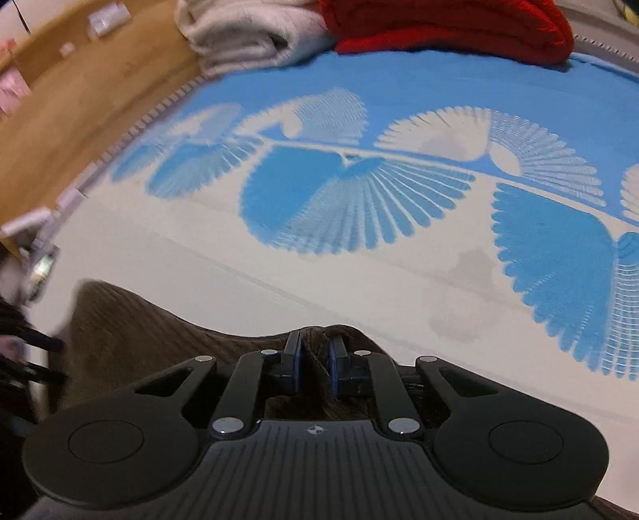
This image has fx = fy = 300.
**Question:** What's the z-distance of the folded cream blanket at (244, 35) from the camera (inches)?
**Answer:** The depth is 28.4 inches.

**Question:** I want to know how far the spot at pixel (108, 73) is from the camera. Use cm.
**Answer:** It's 71.7 centimeters away.

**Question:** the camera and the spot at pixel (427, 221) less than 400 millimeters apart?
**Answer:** yes

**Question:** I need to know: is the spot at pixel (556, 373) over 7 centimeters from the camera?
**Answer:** yes

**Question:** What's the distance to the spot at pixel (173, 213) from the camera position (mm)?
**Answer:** About 446 millimeters from the camera.

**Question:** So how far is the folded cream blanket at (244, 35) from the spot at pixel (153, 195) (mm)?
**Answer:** Roughly 640 millimeters in a straight line.

